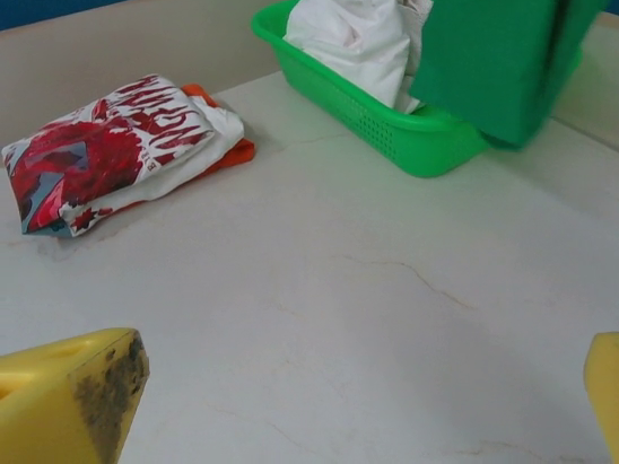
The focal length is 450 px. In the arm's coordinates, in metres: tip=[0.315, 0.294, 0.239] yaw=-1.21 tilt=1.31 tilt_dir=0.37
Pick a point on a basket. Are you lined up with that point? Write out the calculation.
Basket: pixel (427, 142)
Where the gripper would land if lowered straight down: below the image
Error right in the image ≈ 0.054 m
Error up in the image ≈ 0.301 m
Image right, in the arm's axes = (cos(yaw), sin(yaw)) = (cos(-1.21), sin(-1.21)) = (0.353, -0.936)
Image up, in the arm's axes = (-sin(yaw), cos(yaw)) = (0.936, 0.353)
Move = error right × image right + error up × image up = 0.054 × (0.353, -0.936) + 0.301 × (0.936, 0.353) = (0.301, 0.056) m
New position = tip + move = (0.315, 0.294) + (0.301, 0.056) = (0.616, 0.350) m
Length of the move = √(0.301² + 0.056²) = 0.306 m
Lined up (within 0.02 m)? 0.306 ≥ 0.02, so no
